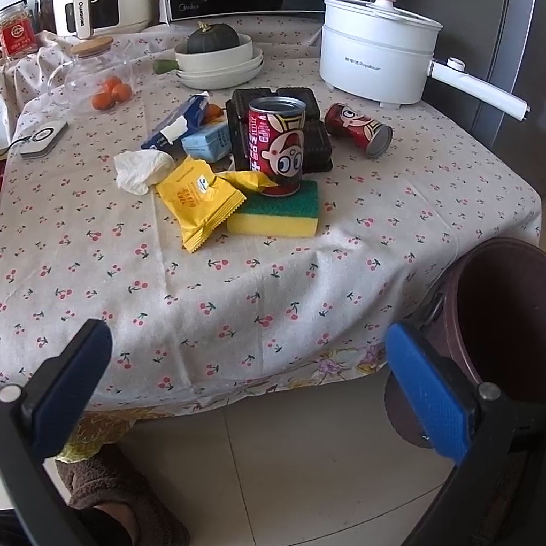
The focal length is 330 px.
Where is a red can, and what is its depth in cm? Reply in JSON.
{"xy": [275, 119], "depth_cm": 26.4}
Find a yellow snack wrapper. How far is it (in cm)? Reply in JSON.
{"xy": [201, 199], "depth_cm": 32.8}
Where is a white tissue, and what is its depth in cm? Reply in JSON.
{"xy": [141, 169], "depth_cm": 35.3}
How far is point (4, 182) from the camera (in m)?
0.400
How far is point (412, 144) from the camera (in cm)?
43.8
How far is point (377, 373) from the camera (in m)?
0.511
